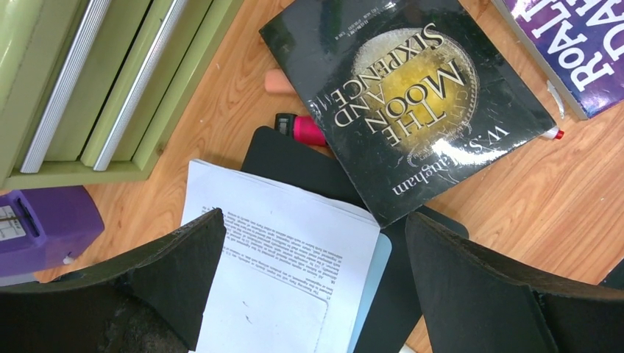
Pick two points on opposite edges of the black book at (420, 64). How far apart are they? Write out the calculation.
Real size ≈ 14.7 cm
Edges: (320, 127), (479, 29)
Apparent size = √((479 - 320)² + (127 - 29)²) = 187 px
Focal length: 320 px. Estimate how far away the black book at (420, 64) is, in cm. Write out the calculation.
Depth = focal length × real size / apparent size = 320 × 14.7 / 187 = 25.2 cm
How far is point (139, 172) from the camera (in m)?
0.38
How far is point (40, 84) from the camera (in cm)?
23.2
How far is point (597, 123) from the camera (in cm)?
24.6
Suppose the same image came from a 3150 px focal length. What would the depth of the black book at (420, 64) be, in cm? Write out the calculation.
Depth = focal length × real size / apparent size = 3150 × 14.7 / 187 = 247.6 cm
